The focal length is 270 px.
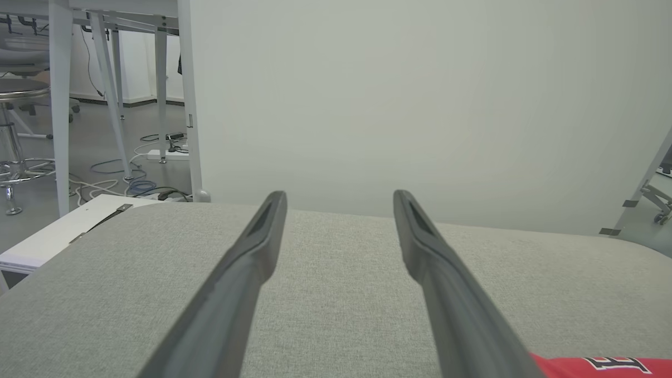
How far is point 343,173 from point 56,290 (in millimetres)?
567

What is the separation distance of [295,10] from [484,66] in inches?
16.90

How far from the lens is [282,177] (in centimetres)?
73.2

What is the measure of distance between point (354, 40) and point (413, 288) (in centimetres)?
51.0

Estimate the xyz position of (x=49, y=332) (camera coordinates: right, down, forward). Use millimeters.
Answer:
(-272, 138, 238)

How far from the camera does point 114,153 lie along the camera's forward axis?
5.194ft

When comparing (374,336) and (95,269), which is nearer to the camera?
(374,336)

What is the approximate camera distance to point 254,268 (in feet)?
0.24

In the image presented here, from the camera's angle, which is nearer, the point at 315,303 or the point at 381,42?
the point at 315,303

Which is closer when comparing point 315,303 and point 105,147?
point 315,303

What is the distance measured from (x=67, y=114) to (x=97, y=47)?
1.603 feet

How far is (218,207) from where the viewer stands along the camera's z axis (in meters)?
0.49

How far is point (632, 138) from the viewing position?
0.64 m

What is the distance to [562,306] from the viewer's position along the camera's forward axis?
344 mm

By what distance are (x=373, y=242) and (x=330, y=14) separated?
47.8cm

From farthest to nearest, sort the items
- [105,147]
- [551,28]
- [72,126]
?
1. [72,126]
2. [105,147]
3. [551,28]

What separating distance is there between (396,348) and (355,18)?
0.60m

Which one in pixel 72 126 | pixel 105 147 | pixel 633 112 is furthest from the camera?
pixel 72 126

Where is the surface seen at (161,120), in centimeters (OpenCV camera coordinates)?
(-95.3, -37.7, 143.8)

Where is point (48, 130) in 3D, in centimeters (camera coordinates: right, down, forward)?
(-199.0, -40.2, 173.2)

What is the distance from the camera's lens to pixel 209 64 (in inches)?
24.32

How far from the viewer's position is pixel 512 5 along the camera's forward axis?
0.54m

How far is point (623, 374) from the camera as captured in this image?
0.791ft
